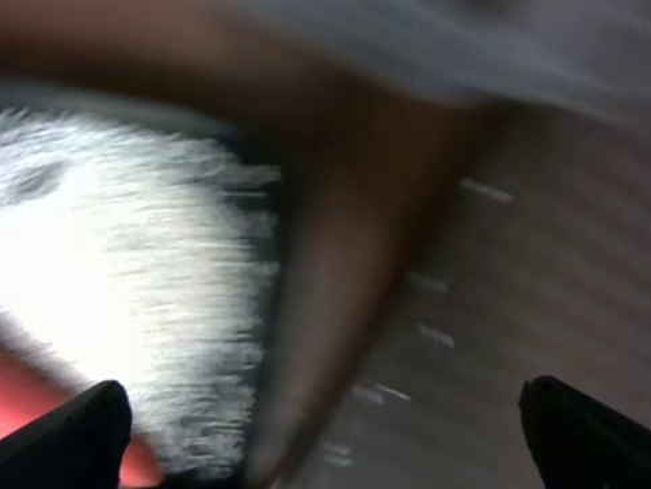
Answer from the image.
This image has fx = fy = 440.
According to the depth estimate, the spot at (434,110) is 199 mm from the camera.
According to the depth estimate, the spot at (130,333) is 200 mm from the camera.
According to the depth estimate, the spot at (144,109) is 184 mm from the camera.
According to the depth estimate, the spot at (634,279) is 224 mm from the camera.
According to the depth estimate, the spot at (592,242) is 219 mm from the camera.
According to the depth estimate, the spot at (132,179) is 186 mm from the camera.
